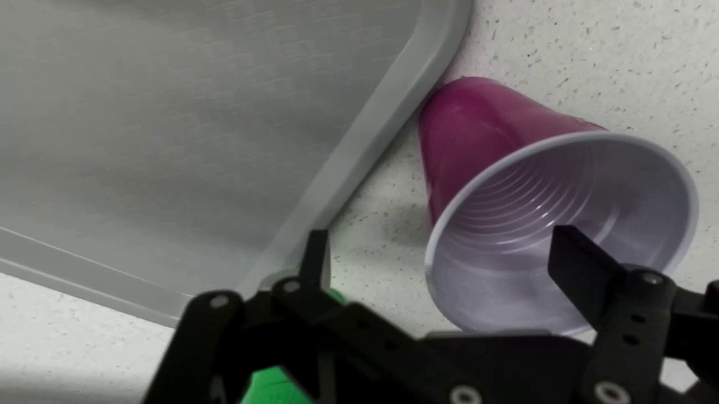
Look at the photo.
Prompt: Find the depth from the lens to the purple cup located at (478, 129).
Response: Estimated at 6.4 inches.

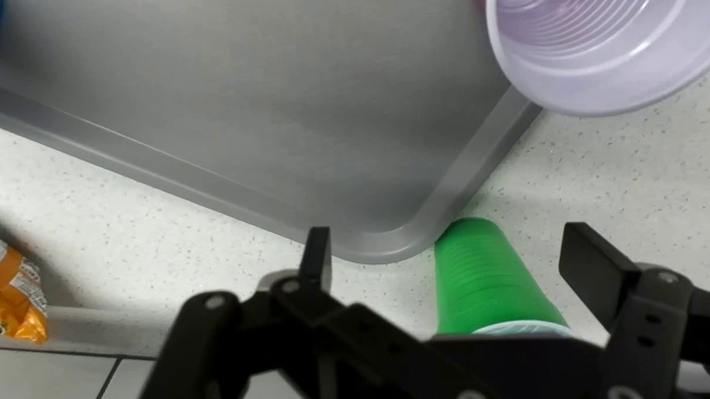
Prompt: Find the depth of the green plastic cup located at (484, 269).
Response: Estimated at 10.9 inches.

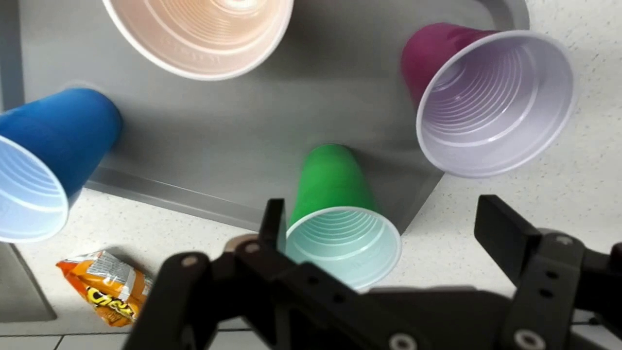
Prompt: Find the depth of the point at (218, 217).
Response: Estimated at 15.1 inches.

